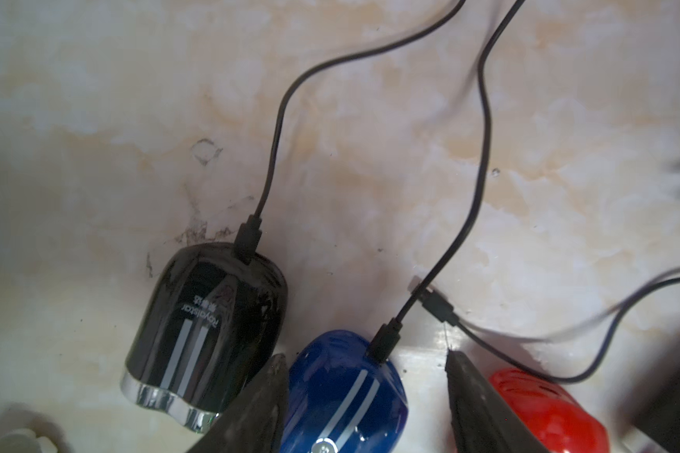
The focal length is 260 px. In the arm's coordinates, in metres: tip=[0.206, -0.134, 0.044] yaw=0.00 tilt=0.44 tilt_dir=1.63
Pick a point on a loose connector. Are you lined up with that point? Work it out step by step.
Loose connector: pixel (436, 304)
Going straight down, the gripper lands at: (364, 349)
Gap right in the picture ≈ 0.034 m
Gap up in the picture ≈ 0.014 m
Picture right, in the arm's axes = (cos(yaw), sin(yaw)) = (cos(0.00), sin(0.00)) = (1.000, 0.000)
Picture up, in the arm's axes = (-sin(yaw), cos(yaw)) = (0.000, 1.000)
Move = gap right × picture right + gap up × picture up = 0.034 × (1.000, 0.000) + 0.014 × (0.000, 1.000) = (0.034, 0.014) m
Target = tip + move = (0.206, -0.134) + (0.034, 0.014) = (0.240, -0.120) m
Length of the move = √(0.034² + 0.014²) = 0.037 m
Lined up (within 0.02 m)? 0.037 ≥ 0.02, so no
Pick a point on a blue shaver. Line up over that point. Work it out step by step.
Blue shaver: pixel (342, 404)
Going straight down, the gripper lands at: (364, 349)
Gap right in the picture ≈ -0.008 m
Gap up in the picture ≈ -0.014 m
Picture right, in the arm's axes = (cos(yaw), sin(yaw)) = (cos(0.00), sin(0.00)) = (1.000, 0.000)
Picture up, in the arm's axes = (-sin(yaw), cos(yaw)) = (0.000, 1.000)
Move = gap right × picture right + gap up × picture up = -0.008 × (1.000, 0.000) + (-0.014) × (0.000, 1.000) = (-0.008, -0.014) m
Target = tip + move = (0.206, -0.134) + (-0.008, -0.014) = (0.198, -0.148) m
Length of the move = √((-0.008)² + (-0.014)²) = 0.016 m
Lined up already (within 0.02 m)? 0.016 < 0.02, so yes
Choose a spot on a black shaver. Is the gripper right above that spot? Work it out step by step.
Black shaver: pixel (206, 336)
Going straight down, the gripper lands at: (364, 349)
Gap right in the picture ≈ -0.061 m
Gap up in the picture ≈ 0.010 m
Picture right, in the arm's axes = (cos(yaw), sin(yaw)) = (cos(0.00), sin(0.00)) = (1.000, 0.000)
Picture up, in the arm's axes = (-sin(yaw), cos(yaw)) = (0.000, 1.000)
Move = gap right × picture right + gap up × picture up = -0.061 × (1.000, 0.000) + 0.010 × (0.000, 1.000) = (-0.061, 0.010) m
Target = tip + move = (0.206, -0.134) + (-0.061, 0.010) = (0.145, -0.124) m
Length of the move = √((-0.061)² + 0.010²) = 0.062 m
Lined up (within 0.02 m)? 0.062 ≥ 0.02, so no
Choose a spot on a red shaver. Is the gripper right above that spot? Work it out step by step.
Red shaver: pixel (550, 416)
Going straight down, the gripper lands at: (364, 349)
Gap right in the picture ≈ 0.074 m
Gap up in the picture ≈ -0.021 m
Picture right, in the arm's axes = (cos(yaw), sin(yaw)) = (cos(0.00), sin(0.00)) = (1.000, 0.000)
Picture up, in the arm's axes = (-sin(yaw), cos(yaw)) = (0.000, 1.000)
Move = gap right × picture right + gap up × picture up = 0.074 × (1.000, 0.000) + (-0.021) × (0.000, 1.000) = (0.074, -0.021) m
Target = tip + move = (0.206, -0.134) + (0.074, -0.021) = (0.280, -0.155) m
Length of the move = √(0.074² + (-0.021)²) = 0.077 m
Lined up (within 0.02 m)? 0.077 ≥ 0.02, so no
